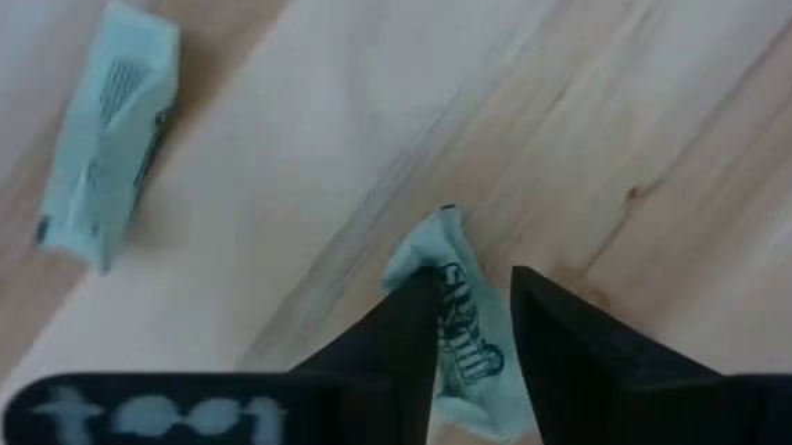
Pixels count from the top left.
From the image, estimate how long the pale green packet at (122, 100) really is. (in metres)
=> 0.060 m
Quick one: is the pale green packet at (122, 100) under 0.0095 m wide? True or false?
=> false
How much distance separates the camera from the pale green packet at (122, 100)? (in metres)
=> 0.105 m
